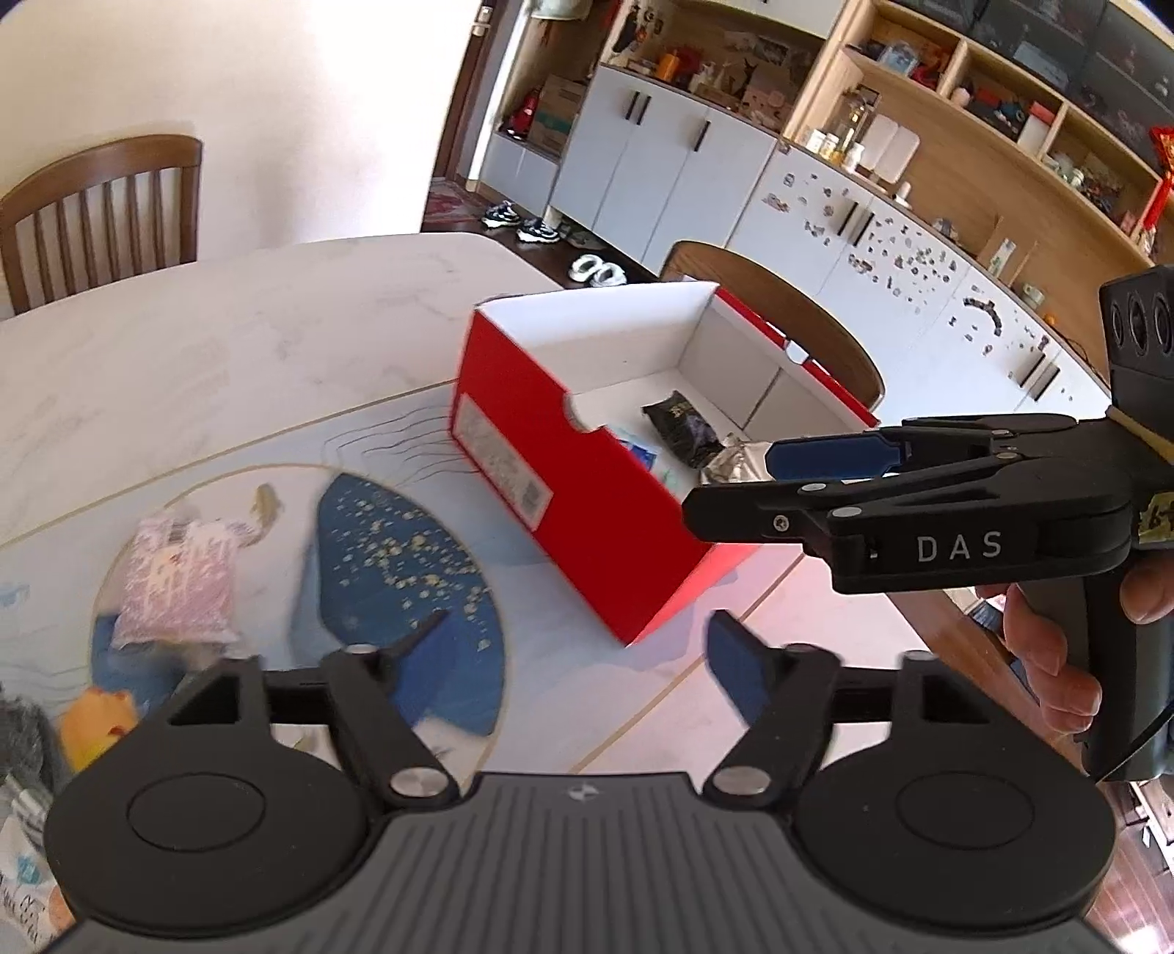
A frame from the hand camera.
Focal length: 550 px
Q: so where's the black packet relative to the camera? x, y, z please, in cm, axes x right, y down, z forward.
A: (8.5, -5.3, 45.5)
Q: Report x, y, z in cm for the red shoebox, relative to the camera, with axes x right, y down, z forward.
A: (0.3, 0.5, 31.0)
